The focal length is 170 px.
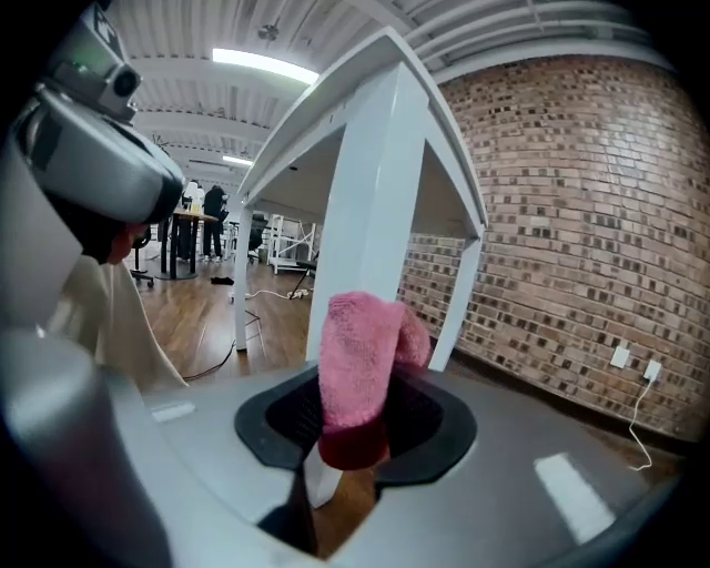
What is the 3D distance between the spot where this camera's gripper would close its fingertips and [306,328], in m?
1.10

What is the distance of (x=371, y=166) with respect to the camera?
106 mm

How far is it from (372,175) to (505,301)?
104.7 cm

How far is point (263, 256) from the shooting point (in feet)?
11.86

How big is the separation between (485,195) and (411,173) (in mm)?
1127

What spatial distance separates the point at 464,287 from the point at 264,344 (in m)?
0.98

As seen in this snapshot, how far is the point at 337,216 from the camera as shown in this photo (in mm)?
122

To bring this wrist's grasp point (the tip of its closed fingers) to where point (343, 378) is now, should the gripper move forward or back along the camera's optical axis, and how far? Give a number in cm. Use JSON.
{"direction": "back", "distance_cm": 3.1}

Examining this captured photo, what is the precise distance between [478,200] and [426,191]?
0.559 ft

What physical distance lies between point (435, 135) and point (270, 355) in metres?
0.97

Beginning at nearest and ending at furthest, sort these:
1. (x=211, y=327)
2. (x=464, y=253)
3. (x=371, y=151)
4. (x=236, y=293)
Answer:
(x=371, y=151) → (x=464, y=253) → (x=236, y=293) → (x=211, y=327)

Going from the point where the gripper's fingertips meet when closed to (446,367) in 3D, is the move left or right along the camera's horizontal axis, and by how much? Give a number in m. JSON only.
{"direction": "right", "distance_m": 0.536}

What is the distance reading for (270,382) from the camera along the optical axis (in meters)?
0.07

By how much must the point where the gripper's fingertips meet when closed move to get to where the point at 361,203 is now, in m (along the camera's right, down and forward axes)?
(0.008, -0.105, 0.004)

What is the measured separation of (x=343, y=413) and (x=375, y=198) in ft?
0.43

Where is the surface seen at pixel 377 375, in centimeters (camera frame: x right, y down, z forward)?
(0.9, 4.9, 7.7)

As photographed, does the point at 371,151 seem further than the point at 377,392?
Yes

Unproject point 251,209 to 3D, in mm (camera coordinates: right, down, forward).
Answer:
(-468, -302, 618)

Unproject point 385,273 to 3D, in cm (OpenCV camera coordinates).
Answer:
(1.9, -0.4, 11.8)

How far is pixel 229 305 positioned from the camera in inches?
45.48

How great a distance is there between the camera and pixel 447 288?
1.04m

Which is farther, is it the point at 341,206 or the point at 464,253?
the point at 464,253

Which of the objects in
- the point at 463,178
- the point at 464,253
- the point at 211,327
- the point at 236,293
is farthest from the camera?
the point at 211,327

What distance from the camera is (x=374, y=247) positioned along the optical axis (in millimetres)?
111

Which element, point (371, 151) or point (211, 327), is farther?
point (211, 327)

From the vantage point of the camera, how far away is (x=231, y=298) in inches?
48.50

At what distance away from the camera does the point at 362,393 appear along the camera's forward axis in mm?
75
